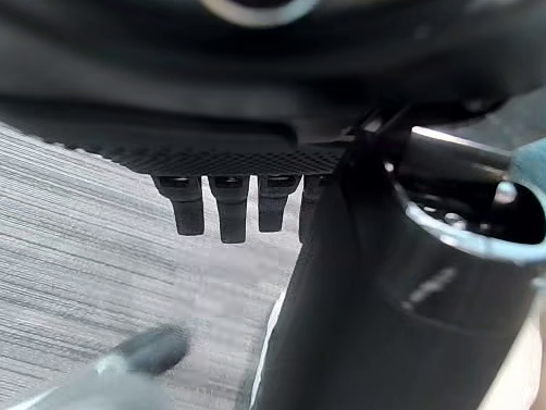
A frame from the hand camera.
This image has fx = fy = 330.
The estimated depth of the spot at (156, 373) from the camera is 511 mm.
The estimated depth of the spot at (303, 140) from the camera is 72 mm.
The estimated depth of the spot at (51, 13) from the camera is 46 mm.
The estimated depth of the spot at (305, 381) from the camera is 80 mm.
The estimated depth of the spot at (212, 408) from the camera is 520 mm.
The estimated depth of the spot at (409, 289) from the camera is 60 mm.
